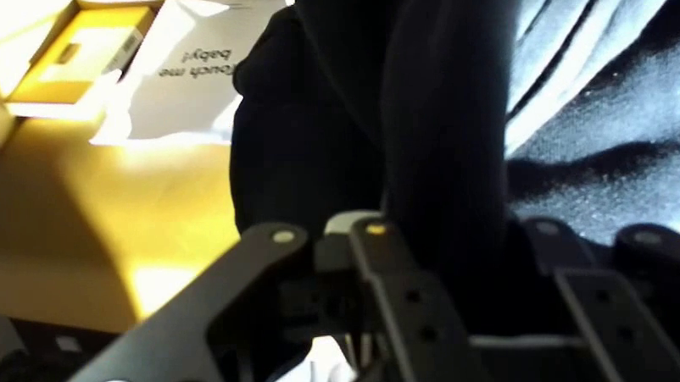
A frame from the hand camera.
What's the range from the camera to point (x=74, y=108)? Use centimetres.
92.0 centimetres

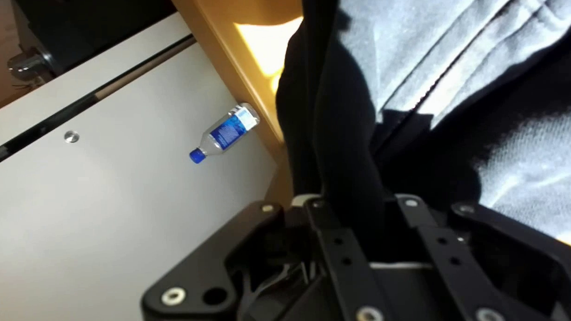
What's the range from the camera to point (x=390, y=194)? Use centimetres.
13.9 centimetres

